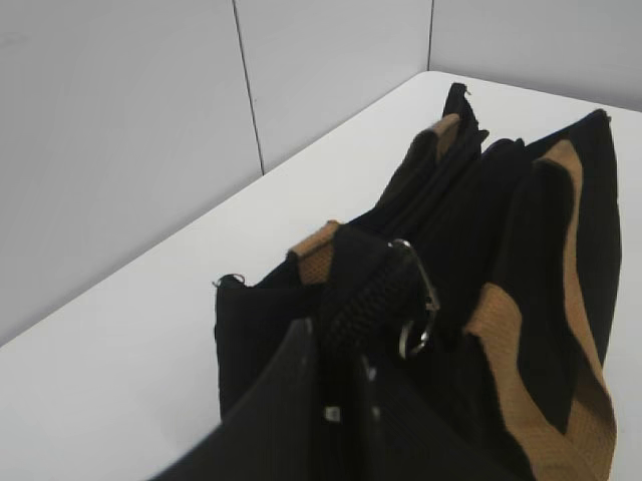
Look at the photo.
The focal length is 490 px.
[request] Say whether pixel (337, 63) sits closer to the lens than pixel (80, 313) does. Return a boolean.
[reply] False
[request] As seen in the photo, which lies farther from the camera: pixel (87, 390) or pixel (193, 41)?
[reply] Pixel (193, 41).
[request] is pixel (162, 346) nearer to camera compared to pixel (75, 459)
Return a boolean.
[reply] False
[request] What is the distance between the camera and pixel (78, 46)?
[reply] 387 millimetres.
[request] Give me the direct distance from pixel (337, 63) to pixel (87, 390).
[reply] 482 millimetres.
